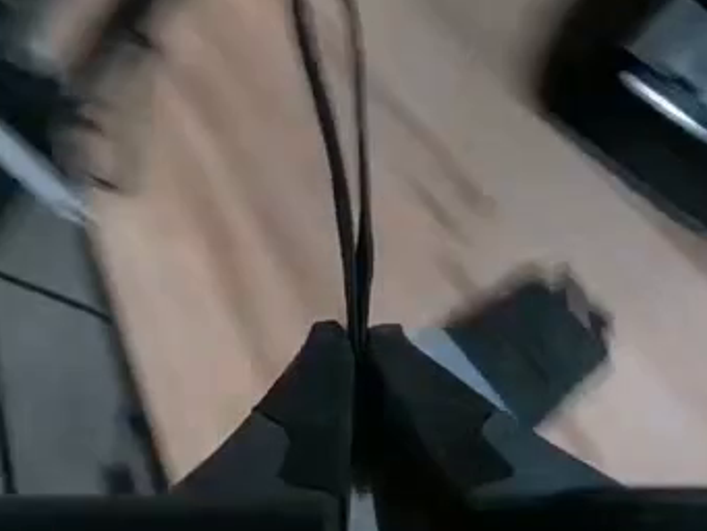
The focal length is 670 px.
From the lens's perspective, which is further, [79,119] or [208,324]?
[79,119]

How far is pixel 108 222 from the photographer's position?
0.548 metres

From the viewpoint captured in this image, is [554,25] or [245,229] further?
[245,229]

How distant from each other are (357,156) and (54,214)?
34.0cm

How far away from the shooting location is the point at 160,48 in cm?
56.7

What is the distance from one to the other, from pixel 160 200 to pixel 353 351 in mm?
450

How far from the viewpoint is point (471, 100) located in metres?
0.368

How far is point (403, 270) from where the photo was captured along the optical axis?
36.8 cm

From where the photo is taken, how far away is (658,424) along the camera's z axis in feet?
0.924

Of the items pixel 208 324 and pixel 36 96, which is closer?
pixel 208 324

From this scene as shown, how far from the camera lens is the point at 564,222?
0.322 metres

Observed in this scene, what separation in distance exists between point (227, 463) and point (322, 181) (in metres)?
0.362

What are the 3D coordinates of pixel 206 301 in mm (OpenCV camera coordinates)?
(-101, 25, 455)

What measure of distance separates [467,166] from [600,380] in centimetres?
12.6

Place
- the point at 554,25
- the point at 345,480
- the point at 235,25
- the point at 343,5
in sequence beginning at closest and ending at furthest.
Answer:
the point at 345,480
the point at 554,25
the point at 343,5
the point at 235,25

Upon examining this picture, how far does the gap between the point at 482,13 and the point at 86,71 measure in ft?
1.354

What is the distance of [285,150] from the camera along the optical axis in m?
0.444

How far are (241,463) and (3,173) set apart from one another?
0.744 m

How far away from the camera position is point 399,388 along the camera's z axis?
0.082 metres

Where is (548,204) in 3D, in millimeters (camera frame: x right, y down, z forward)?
(92, -29, 329)

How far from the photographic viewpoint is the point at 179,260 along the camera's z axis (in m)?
0.483

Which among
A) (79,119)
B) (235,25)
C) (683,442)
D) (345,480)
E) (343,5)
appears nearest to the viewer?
(345,480)

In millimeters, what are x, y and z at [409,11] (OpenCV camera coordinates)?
(33, -155, 408)
